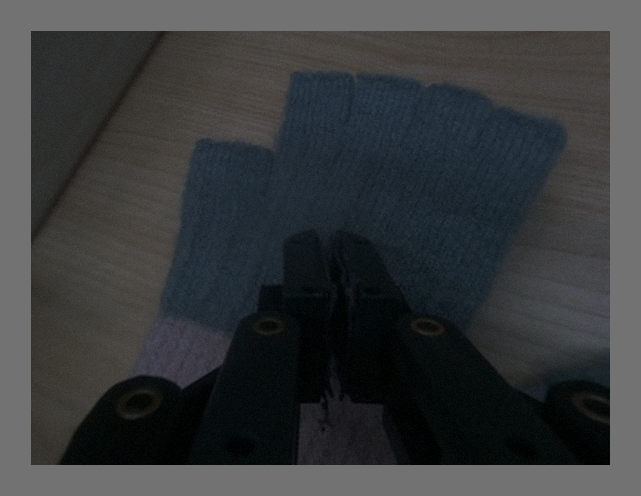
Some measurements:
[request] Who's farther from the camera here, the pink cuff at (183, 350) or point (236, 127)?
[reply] Point (236, 127)
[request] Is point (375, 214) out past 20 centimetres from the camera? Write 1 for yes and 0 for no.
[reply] 0
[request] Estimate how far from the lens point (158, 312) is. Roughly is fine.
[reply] 15 centimetres
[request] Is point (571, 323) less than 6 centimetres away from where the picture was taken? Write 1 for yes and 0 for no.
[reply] 0
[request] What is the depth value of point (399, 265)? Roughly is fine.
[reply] 10 centimetres
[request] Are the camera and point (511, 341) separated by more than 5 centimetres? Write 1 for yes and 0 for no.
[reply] 1
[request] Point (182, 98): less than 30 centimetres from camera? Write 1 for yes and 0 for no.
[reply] 1
